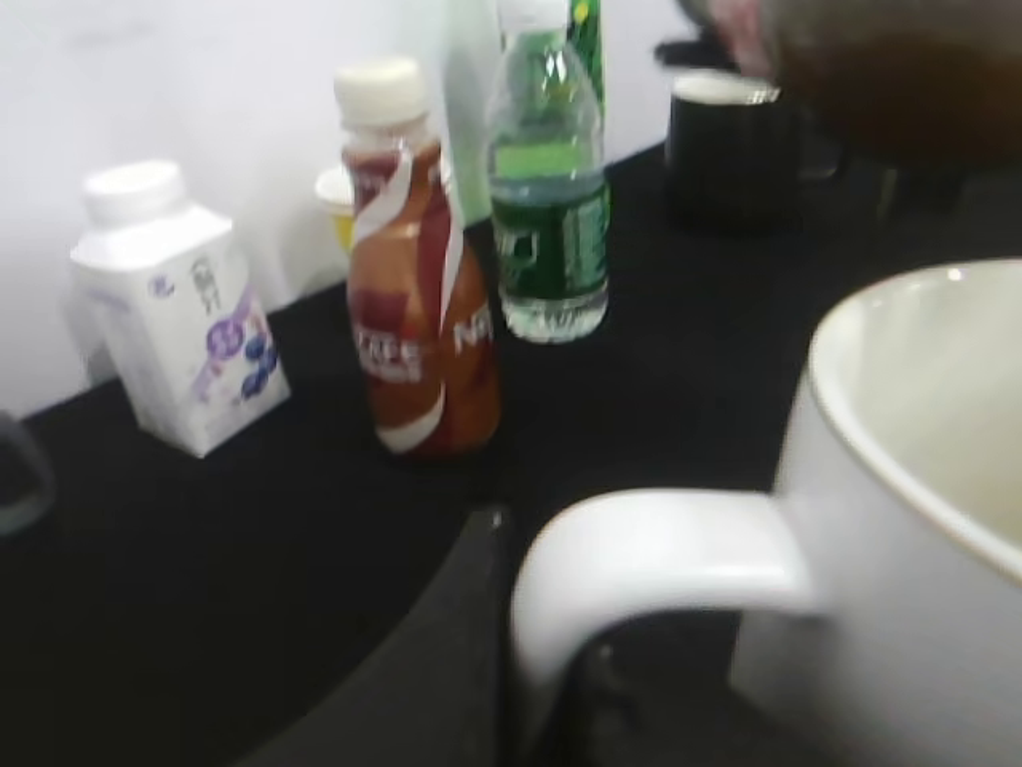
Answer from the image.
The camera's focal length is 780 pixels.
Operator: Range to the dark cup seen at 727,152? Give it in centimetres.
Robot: 49.6 cm
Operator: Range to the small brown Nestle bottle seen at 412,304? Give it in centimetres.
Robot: 29.4 cm
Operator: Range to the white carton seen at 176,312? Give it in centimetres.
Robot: 32.8 cm
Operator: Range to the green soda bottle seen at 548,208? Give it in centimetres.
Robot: 37.5 cm
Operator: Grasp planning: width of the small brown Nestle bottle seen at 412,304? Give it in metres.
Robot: 0.046 m
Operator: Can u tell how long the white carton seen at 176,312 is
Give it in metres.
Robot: 0.122 m
